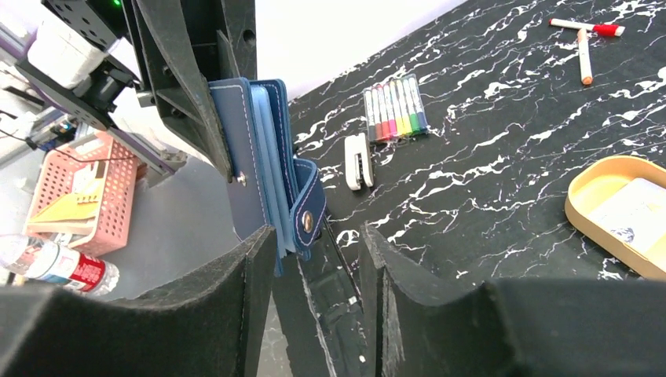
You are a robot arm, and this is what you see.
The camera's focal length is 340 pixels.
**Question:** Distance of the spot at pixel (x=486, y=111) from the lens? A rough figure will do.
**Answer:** 56cm

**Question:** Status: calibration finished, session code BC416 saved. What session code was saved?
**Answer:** The session code saved was BC416.

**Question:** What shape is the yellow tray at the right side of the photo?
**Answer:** It is a long shape with rounded ends, like an oval.

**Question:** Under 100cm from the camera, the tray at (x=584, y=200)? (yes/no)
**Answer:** Yes

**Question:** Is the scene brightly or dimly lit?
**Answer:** Brightly

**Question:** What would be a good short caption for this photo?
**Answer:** Robot gripper holding a blue case

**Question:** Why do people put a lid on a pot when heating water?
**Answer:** A lid keeps heat in, so the water boils faster.

